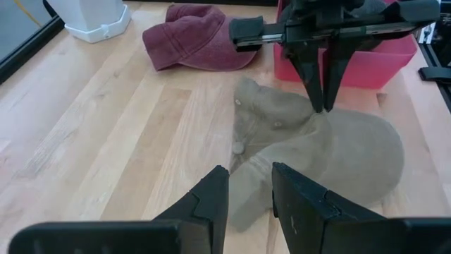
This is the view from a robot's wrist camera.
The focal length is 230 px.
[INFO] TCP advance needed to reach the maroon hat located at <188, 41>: 304 millimeters
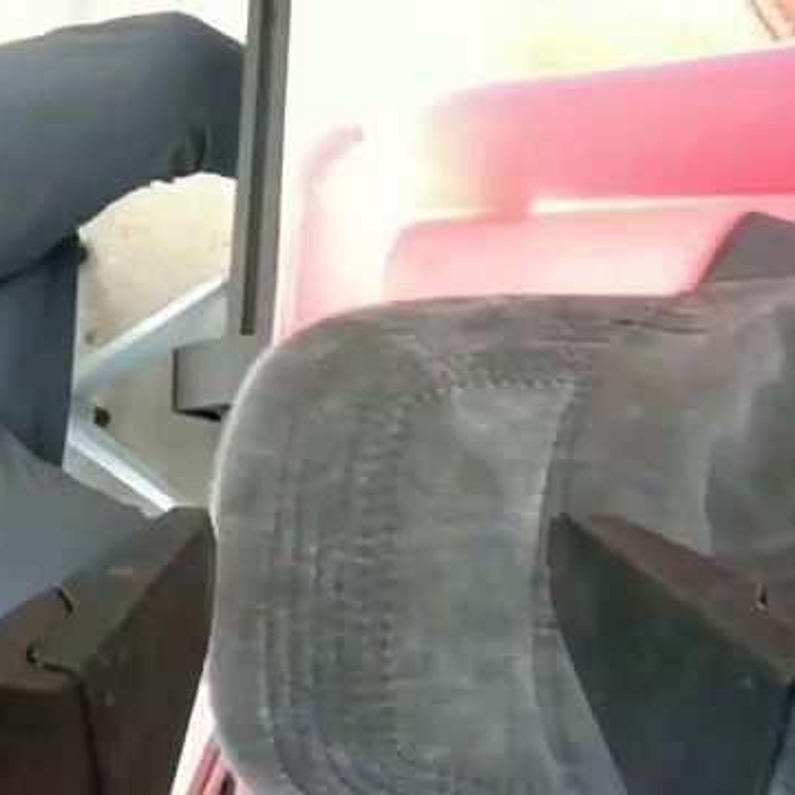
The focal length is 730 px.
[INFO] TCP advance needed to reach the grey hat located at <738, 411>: 13 millimeters
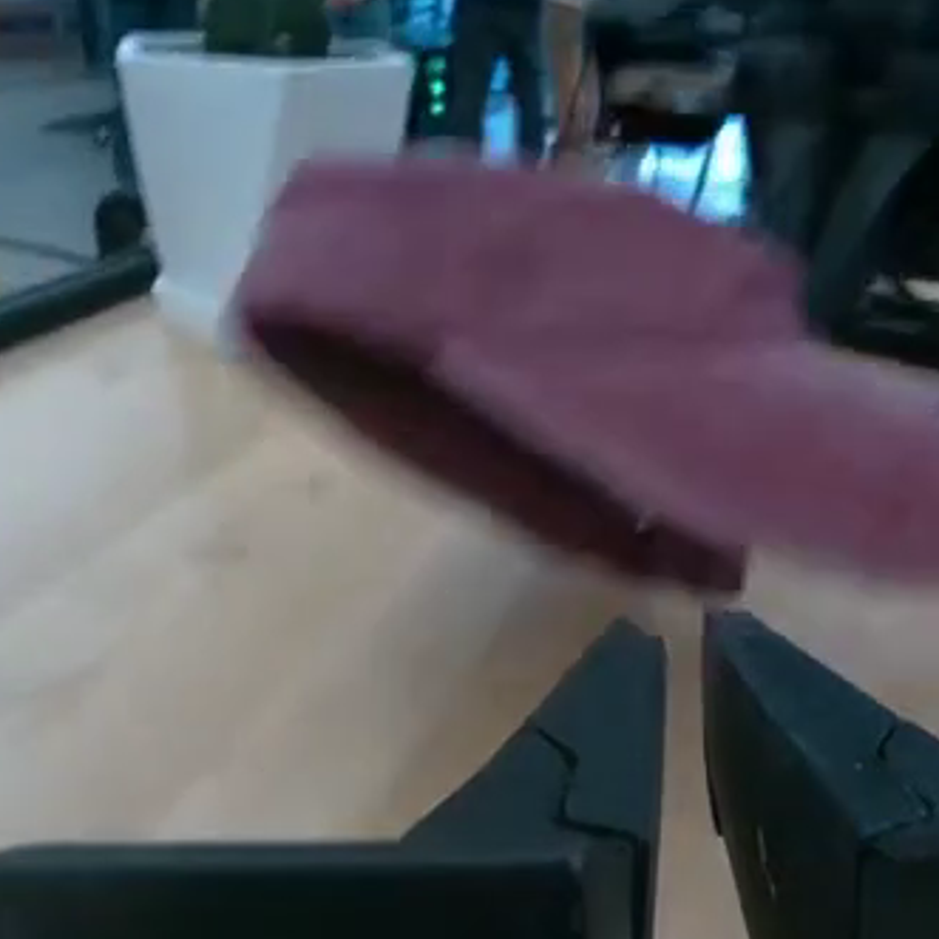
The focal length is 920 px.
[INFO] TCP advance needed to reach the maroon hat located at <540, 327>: 77 millimeters
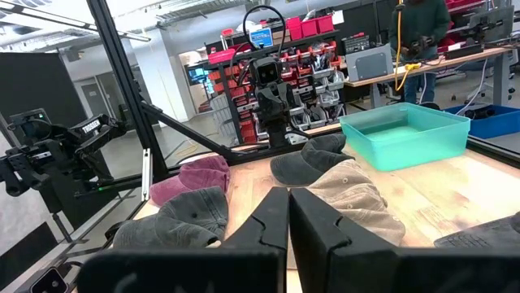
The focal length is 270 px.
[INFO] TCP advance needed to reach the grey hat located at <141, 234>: 267 millimeters
